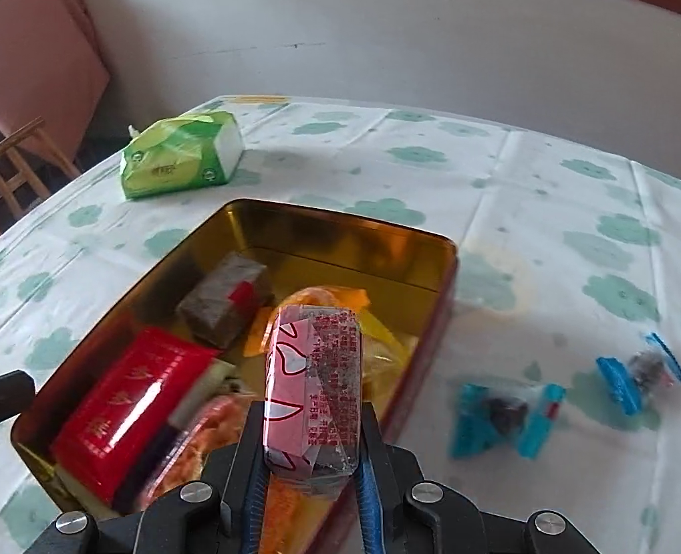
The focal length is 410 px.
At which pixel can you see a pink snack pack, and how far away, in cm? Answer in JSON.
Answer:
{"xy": [314, 389], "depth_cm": 10.2}

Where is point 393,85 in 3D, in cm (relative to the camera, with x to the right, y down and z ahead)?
(17.4, -60.5, 120.2)

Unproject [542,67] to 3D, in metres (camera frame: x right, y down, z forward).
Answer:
(0.552, -0.572, 0.915)

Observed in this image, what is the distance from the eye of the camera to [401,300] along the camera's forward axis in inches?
10.92

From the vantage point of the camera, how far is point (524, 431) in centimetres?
17.1

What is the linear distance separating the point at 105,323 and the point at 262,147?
0.344 metres

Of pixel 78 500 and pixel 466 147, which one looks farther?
pixel 466 147

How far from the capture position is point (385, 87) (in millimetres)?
1220

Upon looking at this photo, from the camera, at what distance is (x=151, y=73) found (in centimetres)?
173.1

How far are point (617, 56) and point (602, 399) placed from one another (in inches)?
40.52

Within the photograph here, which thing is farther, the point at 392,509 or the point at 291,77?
the point at 291,77

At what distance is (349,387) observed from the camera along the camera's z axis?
0.102 m

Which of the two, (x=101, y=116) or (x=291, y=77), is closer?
(x=291, y=77)

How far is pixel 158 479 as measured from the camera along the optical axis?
0.163 m

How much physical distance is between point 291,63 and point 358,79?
0.917ft

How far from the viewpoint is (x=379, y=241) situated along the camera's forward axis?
272mm

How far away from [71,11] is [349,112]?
7.059 ft

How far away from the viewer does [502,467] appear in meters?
0.184

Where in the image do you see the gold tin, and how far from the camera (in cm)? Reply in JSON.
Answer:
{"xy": [444, 282], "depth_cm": 21.6}
